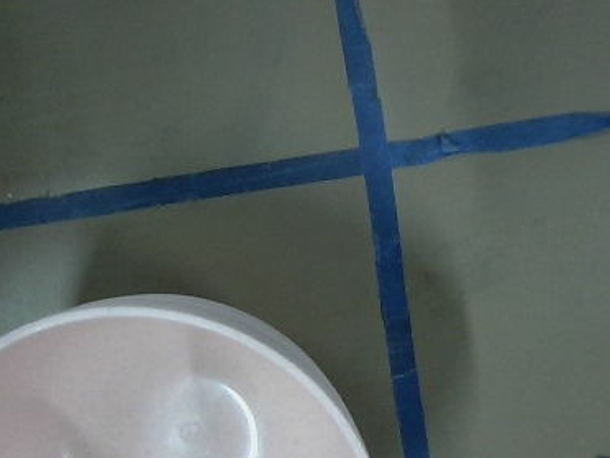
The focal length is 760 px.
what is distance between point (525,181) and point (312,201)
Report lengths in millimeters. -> Estimated: 76 millimeters.
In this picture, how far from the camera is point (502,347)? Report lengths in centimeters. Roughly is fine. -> Looks like 28 centimeters.
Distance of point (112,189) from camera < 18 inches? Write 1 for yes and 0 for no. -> 1
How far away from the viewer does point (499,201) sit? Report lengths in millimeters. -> It's roughly 268 millimeters from the lens.
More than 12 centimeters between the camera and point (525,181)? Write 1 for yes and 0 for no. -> 1
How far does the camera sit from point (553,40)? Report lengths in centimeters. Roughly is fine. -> The depth is 25 centimeters.
